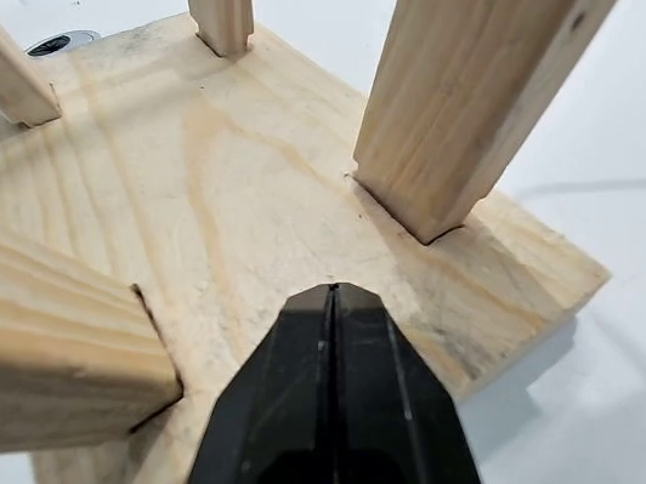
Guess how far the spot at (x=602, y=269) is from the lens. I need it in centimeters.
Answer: about 10.1 cm
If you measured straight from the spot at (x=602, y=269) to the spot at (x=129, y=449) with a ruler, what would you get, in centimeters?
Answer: about 13.2 cm
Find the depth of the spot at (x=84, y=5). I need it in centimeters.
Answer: about 32.7 cm
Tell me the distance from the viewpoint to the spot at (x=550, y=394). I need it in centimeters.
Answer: about 10.7 cm
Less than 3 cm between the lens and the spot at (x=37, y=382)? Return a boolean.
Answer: false
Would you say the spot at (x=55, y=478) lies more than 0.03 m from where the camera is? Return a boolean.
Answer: true
